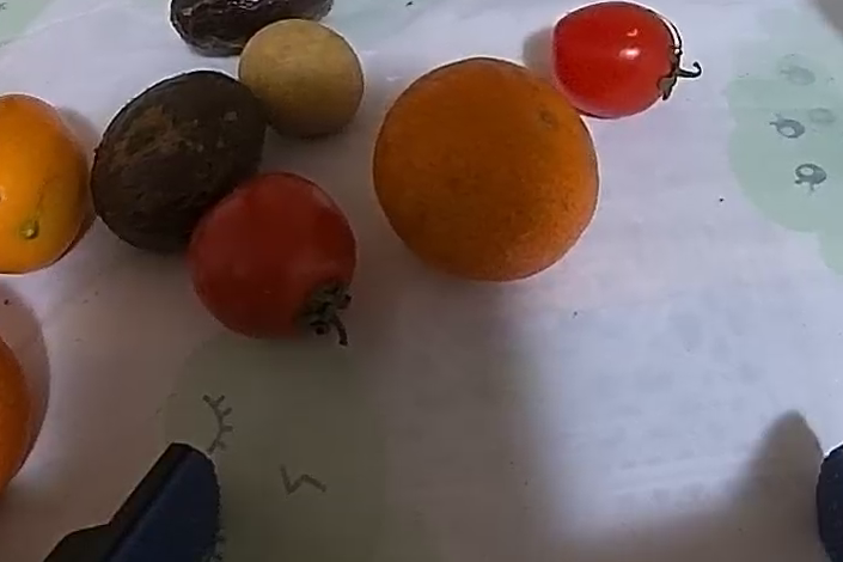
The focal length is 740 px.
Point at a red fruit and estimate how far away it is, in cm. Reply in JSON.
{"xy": [269, 260], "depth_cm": 11.4}
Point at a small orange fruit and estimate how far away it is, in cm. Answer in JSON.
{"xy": [482, 158], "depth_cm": 11.3}
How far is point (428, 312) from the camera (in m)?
0.132
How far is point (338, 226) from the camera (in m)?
0.121
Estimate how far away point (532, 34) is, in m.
0.178
